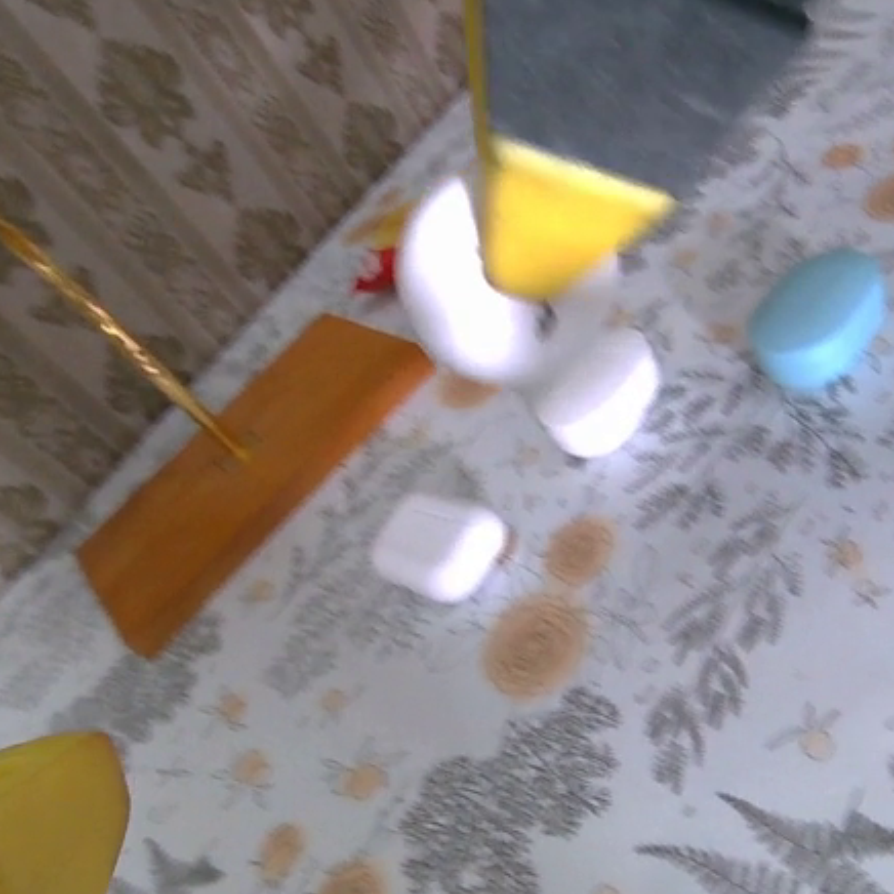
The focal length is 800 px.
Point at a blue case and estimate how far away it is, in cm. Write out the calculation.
Location: (817, 320)
Opposite edges: (775, 382), (861, 253)
Size in the image = sqrt((861 - 775)^2 + (382 - 253)^2) = 155 px
Real size ≈ 5.9 cm
Depth = focal length * real size / size in the image = 800 * 5.9 / 155 = 30.5 cm
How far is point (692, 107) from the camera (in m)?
0.133
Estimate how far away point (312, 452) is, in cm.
41.6
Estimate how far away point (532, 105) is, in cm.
13.0
